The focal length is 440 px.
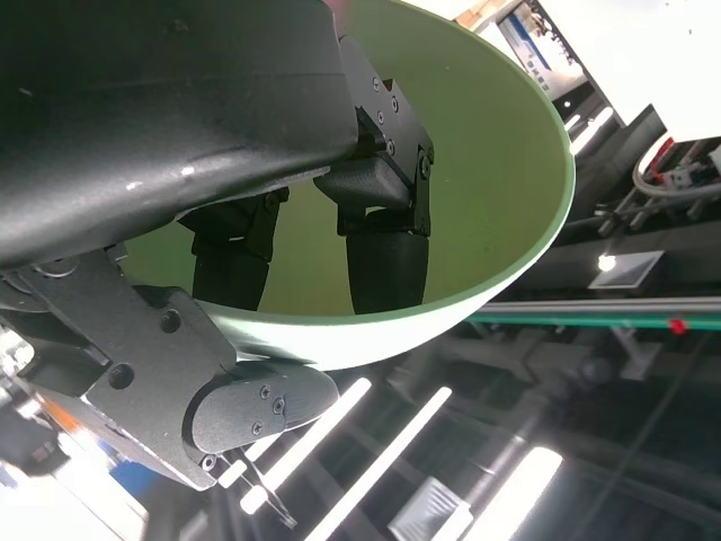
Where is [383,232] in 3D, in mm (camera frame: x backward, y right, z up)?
(-139, 5, 12)

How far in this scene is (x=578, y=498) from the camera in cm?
279.7

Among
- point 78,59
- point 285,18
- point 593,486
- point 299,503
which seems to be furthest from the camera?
point 299,503

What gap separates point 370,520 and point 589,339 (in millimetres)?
2409

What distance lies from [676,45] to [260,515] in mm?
4544

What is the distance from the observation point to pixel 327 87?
0.085 meters

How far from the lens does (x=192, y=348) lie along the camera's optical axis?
0.089 metres

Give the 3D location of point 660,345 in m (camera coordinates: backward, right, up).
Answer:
(-3.211, 2.159, -0.544)

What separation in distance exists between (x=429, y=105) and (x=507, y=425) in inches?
148.22

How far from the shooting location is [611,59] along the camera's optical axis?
98.5cm

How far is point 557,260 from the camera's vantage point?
14.602 feet

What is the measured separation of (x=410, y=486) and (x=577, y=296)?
7.902 ft

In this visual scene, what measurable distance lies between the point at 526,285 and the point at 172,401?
5189 millimetres

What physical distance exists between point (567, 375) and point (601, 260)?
120.5 centimetres

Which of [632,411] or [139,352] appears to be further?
[632,411]

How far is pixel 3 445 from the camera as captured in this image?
3092mm

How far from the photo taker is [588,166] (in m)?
5.241

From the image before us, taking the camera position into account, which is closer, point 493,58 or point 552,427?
point 493,58

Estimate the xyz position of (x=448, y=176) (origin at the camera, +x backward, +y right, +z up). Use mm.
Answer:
(-226, 42, 49)

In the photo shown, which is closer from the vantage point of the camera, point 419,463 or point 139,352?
point 139,352

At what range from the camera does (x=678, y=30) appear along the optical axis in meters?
1.043

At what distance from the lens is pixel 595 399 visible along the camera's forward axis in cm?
323.7

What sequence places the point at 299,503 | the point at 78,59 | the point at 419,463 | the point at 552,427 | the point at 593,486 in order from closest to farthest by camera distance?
1. the point at 78,59
2. the point at 593,486
3. the point at 552,427
4. the point at 419,463
5. the point at 299,503
